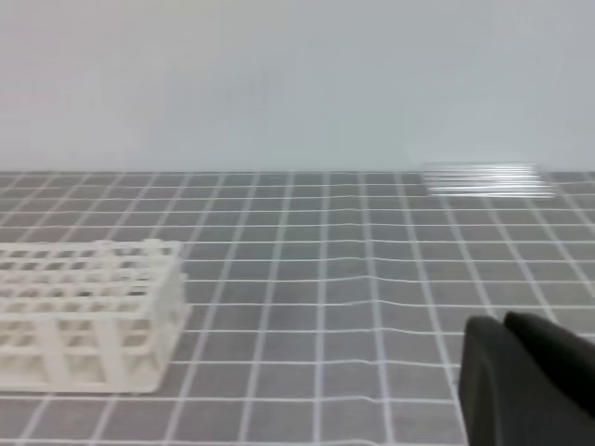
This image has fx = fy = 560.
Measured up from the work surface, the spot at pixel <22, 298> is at six centimetres.
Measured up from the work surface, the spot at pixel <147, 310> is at six centimetres.
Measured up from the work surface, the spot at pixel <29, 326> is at five centimetres.
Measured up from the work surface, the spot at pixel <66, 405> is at zero centimetres.
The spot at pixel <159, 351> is two centimetres above the work surface.
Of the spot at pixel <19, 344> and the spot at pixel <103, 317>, the spot at pixel <19, 344> is lower.
